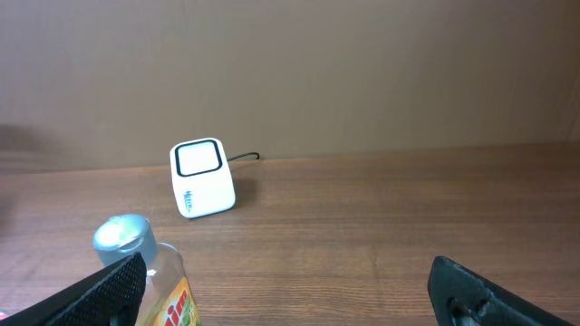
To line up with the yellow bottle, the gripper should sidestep left.
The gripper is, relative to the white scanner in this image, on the right.
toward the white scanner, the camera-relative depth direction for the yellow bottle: farther
